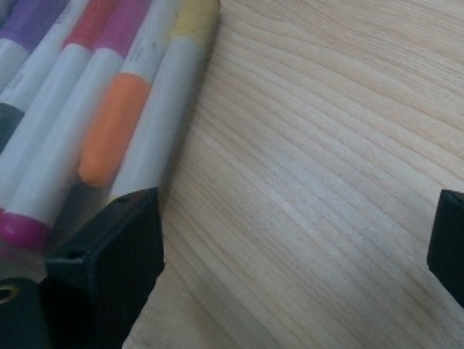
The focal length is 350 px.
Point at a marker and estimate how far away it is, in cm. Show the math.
Position in the image: (182, 68)
Opposite edges: (151, 94), (188, 109)
Apparent span = √((188 − 151)² + (109 − 94)²) = 40 px
Physical span ≈ 1.6 cm
Distance from the camera = focal length × physical span ÷ apparent span = 350 × 1.6 ÷ 40 = 14.0 cm
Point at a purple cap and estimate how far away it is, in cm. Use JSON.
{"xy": [36, 24], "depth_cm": 16.6}
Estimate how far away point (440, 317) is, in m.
0.102
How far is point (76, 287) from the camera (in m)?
0.062
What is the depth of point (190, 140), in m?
0.148
